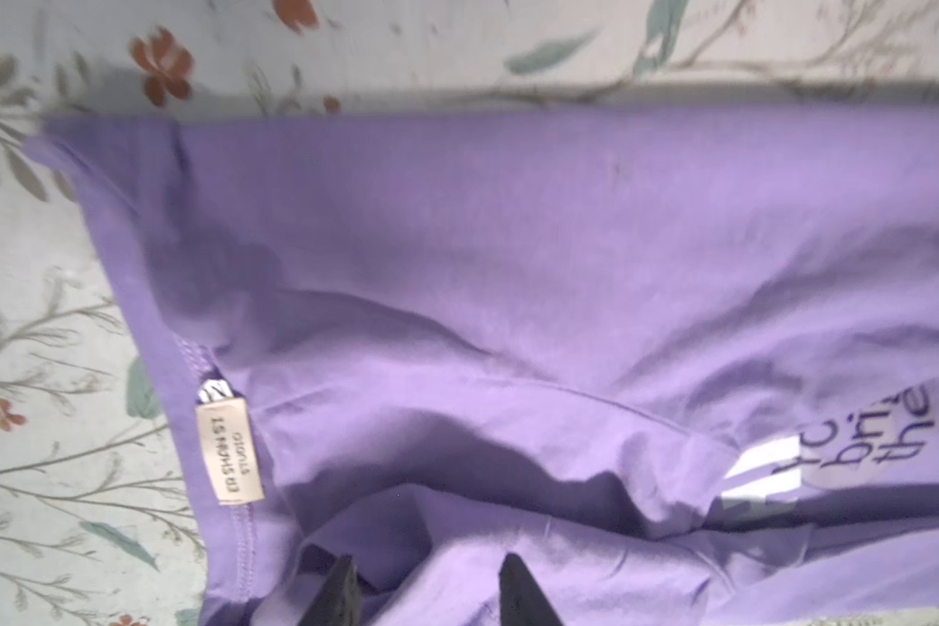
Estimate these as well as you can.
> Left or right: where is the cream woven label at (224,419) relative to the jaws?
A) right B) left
B
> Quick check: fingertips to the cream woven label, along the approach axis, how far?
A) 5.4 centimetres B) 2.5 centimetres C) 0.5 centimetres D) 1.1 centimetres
A
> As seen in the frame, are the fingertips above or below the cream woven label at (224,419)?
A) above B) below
B
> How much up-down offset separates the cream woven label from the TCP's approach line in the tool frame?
0.5 centimetres up.
